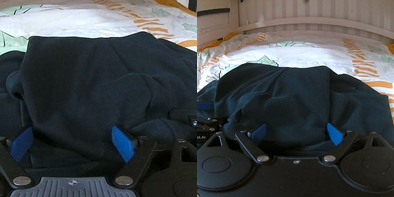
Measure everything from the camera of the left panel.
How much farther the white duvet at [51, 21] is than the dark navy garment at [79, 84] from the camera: 0.28 m.
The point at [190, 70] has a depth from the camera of 0.22 m.
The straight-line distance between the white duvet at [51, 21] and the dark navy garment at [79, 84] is 0.36 m.
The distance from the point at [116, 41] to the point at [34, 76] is 0.14 m.
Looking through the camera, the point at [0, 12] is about 0.56 m away.
